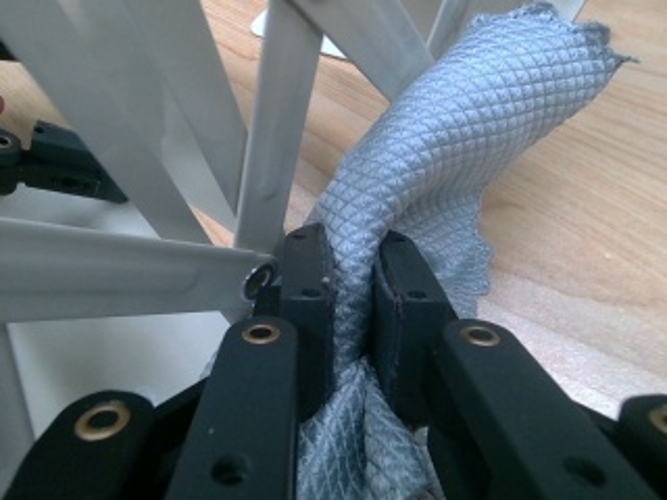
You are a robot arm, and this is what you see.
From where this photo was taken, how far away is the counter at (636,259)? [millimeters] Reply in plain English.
The counter at (636,259) is at a depth of 139 millimeters.
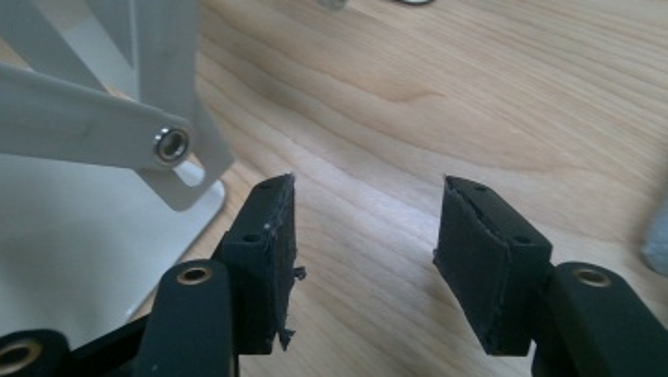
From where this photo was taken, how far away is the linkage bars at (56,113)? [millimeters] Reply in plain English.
The linkage bars at (56,113) is at a depth of 77 millimeters.
